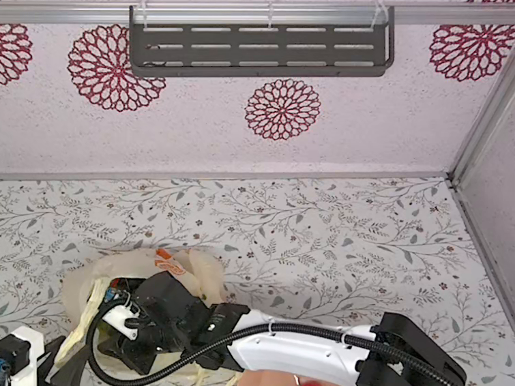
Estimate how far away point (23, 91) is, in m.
1.09
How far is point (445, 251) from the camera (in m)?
1.10
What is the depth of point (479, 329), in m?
0.99
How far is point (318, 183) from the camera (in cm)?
123.2
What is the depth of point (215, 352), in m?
0.64
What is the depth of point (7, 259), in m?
1.08
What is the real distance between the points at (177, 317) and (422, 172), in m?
0.88
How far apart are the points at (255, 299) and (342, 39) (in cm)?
52.7
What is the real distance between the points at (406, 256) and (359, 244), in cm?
10.0
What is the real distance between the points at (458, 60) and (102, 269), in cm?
84.5
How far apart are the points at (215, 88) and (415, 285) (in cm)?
59.1
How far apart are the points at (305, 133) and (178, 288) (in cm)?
67.1
